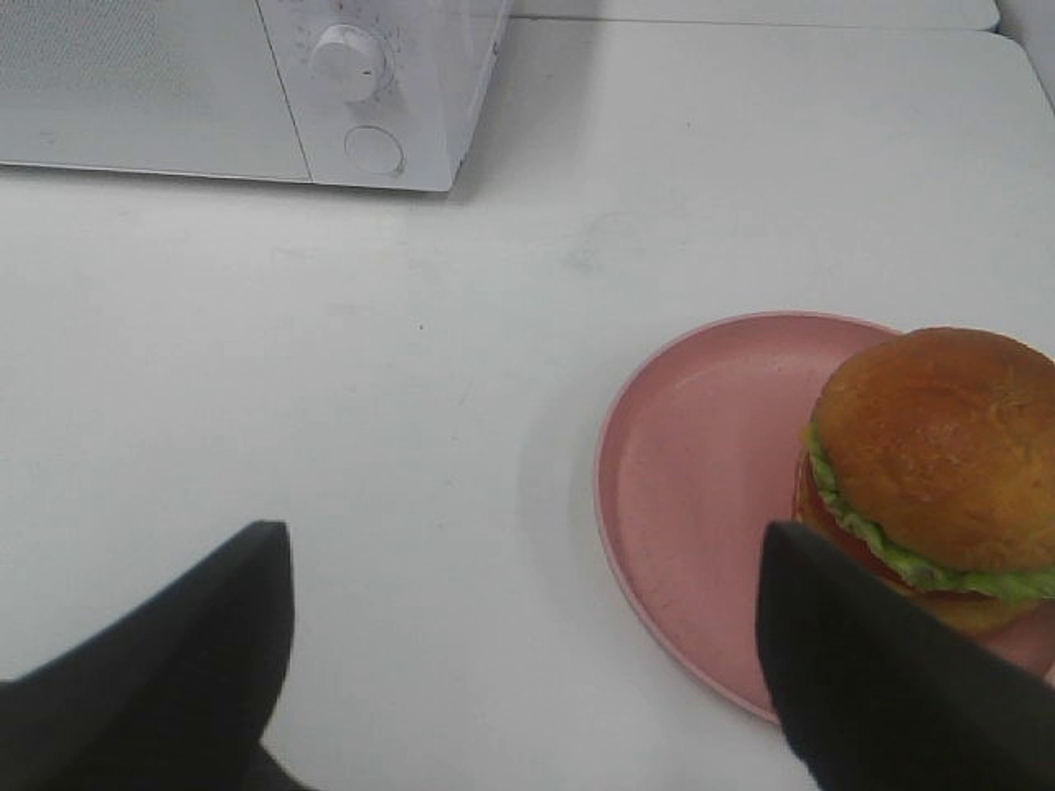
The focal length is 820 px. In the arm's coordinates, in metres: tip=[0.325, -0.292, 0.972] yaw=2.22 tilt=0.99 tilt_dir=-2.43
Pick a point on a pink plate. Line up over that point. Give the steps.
Pink plate: at (711, 478)
Going straight down, the gripper lands: below the image
Error right in the image ≈ 0.070 m
Error up in the image ≈ 0.135 m
Image right, in the arm's axes = (cos(yaw), sin(yaw)) = (cos(2.22), sin(2.22)) = (-0.605, 0.797)
Image up, in the arm's axes = (-sin(yaw), cos(yaw)) = (-0.797, -0.605)
Move = error right × image right + error up × image up = 0.070 × (-0.605, 0.797) + 0.135 × (-0.797, -0.605) = (-0.150, -0.026) m
Target = tip + move = (0.325, -0.292) + (-0.150, -0.026) = (0.175, -0.318) m
Distance to move = √((-0.150)² + (-0.026)²) = 0.152 m
Lined up already (within 0.02 m)? 0.152 ≥ 0.02, so no
